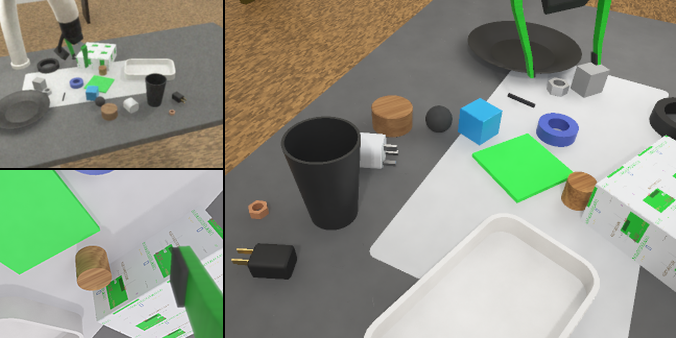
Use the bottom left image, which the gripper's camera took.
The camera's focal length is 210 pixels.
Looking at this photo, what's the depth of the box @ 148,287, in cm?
Measured from the camera, the box @ 148,287 is 21.2 cm away.

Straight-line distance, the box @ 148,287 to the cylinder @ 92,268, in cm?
Measured in 3D, the distance from the box @ 148,287 to the cylinder @ 92,268 is 5.9 cm.

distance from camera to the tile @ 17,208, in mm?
The tile @ 17,208 lies at roughly 186 mm from the camera.

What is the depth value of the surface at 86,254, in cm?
The surface at 86,254 appears at a camera distance of 23.0 cm.

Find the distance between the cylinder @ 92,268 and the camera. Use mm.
The range from the camera to the cylinder @ 92,268 is 214 mm.

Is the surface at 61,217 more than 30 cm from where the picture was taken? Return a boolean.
False

